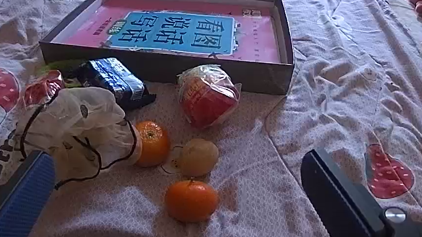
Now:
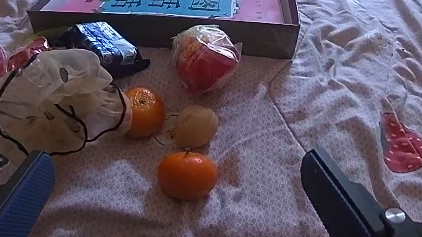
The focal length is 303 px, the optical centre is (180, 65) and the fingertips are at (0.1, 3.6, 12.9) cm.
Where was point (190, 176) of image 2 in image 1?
[193, 201]
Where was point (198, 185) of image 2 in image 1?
[201, 210]
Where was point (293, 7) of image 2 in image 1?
[289, 45]
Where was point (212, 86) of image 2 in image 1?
[214, 122]
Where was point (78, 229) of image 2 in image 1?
out of view
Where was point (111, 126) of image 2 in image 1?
[122, 156]
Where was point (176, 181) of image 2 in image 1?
[180, 206]
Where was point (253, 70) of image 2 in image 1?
[250, 105]
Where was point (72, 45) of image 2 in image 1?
[85, 81]
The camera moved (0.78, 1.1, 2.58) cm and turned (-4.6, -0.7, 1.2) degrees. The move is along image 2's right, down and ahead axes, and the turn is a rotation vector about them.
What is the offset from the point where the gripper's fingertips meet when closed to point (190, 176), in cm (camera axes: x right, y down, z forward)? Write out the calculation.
Match in image 1: (193, 201)
Lens distortion: too large to triangulate
Estimated depth ≈ 17.6 cm
Right of the camera ≈ 0.6 cm
Down from the camera ≈ 6.7 cm
From the fingertips = (right, down, depth) − fingertips = (0.6, 6.7, 17.6) − (0.1, 3.6, 12.9) = (0.5, 3.1, 4.7) cm
Between the fingers? no
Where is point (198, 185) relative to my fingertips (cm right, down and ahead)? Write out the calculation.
Match in image 1: (201, 210)
Lens distortion: too large to triangulate
Estimated depth ≈ 17.5 cm
Right of the camera ≈ 1.2 cm
Down from the camera ≈ 7.3 cm
From the fingertips = (right, down, depth) − fingertips = (1.2, 7.3, 17.5) − (0.1, 3.6, 12.9) = (1.1, 3.7, 4.6) cm
Between the fingers? no
